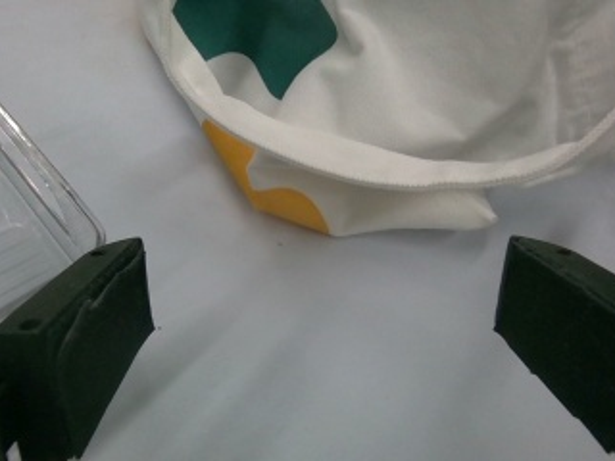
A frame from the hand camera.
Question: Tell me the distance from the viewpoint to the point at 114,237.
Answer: 20.4cm.

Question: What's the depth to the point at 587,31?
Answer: 17.4cm.

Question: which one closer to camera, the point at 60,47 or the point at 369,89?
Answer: The point at 369,89.

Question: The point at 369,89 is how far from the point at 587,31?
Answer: 8.8cm.

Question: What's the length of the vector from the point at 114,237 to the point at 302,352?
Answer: 10.9cm.

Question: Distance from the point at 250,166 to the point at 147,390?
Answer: 10.5cm.

